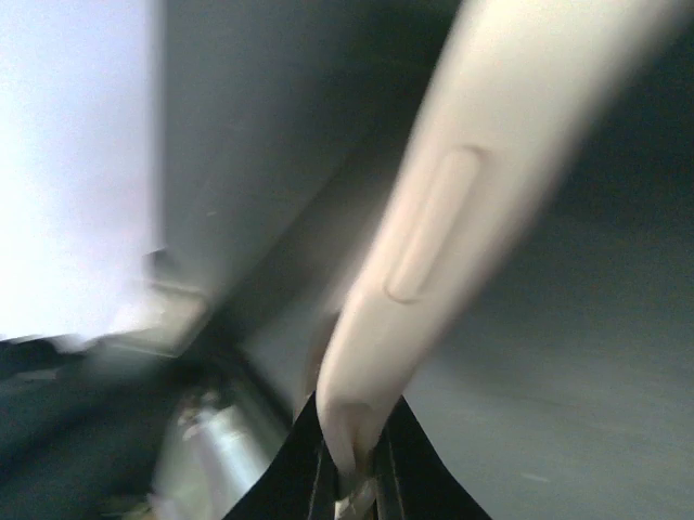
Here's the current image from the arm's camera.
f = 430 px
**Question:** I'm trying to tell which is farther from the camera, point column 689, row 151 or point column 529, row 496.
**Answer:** Point column 529, row 496

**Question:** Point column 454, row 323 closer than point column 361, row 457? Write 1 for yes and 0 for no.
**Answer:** 0

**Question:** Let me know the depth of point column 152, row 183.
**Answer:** 73.0 centimetres

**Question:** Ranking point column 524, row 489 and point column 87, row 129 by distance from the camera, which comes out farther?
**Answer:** Point column 87, row 129

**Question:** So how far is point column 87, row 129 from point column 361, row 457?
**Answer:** 73.6 centimetres

